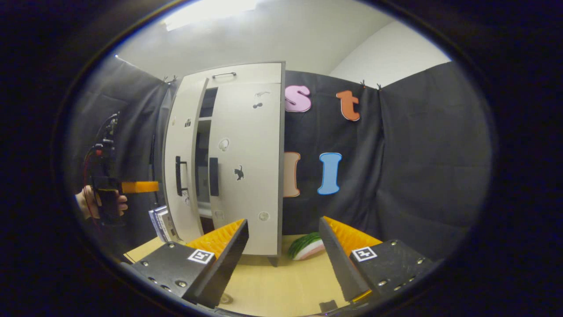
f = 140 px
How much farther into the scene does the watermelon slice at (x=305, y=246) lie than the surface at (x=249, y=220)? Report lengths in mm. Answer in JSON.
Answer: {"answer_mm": 129}
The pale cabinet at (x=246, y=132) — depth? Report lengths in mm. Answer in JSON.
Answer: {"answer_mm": 479}
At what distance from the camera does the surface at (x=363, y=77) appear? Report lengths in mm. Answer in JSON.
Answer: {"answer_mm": 1165}
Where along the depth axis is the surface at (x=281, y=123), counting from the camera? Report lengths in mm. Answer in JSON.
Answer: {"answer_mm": 486}
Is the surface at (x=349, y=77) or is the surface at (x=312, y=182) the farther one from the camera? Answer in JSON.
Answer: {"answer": "surface at (x=349, y=77)"}
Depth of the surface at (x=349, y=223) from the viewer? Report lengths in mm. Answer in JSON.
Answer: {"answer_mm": 915}
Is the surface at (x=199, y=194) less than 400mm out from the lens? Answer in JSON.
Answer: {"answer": false}
